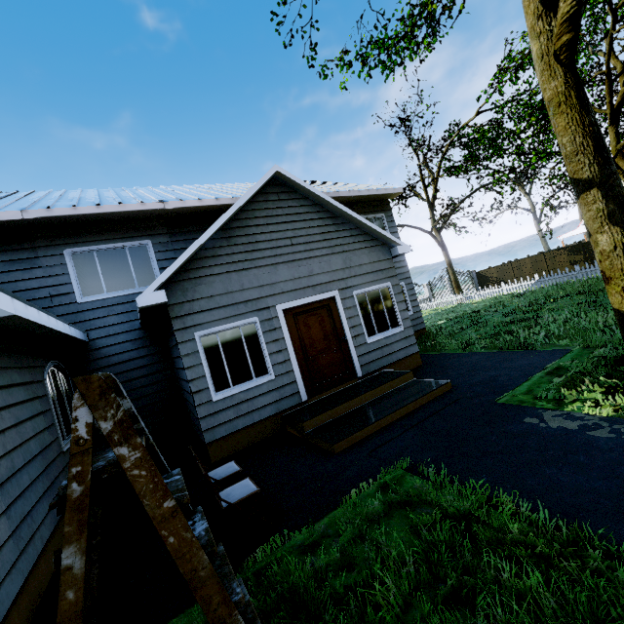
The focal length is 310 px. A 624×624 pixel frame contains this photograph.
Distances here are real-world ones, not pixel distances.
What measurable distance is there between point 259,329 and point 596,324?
7.83 meters

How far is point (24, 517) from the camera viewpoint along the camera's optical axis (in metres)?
3.56

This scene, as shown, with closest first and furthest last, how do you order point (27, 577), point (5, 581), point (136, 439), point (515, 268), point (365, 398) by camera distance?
point (136, 439), point (5, 581), point (27, 577), point (365, 398), point (515, 268)

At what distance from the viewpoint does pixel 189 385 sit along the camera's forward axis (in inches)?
235

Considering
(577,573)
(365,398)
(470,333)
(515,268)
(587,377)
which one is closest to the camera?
(577,573)

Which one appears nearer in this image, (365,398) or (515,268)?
(365,398)

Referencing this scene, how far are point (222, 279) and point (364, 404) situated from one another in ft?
13.0

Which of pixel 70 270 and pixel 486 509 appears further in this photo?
pixel 70 270

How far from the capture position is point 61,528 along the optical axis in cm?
452

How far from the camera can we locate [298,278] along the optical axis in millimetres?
7422

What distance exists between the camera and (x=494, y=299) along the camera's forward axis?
763 inches

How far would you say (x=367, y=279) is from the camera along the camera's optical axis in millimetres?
8359

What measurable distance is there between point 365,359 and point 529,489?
496cm

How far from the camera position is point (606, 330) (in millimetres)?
7246

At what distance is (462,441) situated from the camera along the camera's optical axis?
4316 mm

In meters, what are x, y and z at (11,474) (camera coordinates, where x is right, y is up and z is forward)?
(-3.36, -1.82, 3.49)

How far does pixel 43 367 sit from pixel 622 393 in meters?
9.32

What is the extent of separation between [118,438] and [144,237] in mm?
8584

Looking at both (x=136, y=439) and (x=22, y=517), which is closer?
(x=136, y=439)

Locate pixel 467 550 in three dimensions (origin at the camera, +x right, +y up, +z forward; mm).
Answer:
(1313, -2013, 2635)

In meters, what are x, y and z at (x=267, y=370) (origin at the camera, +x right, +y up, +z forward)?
(-0.96, -1.28, 6.79)

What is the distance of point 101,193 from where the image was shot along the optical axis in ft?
35.8

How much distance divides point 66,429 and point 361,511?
605 centimetres
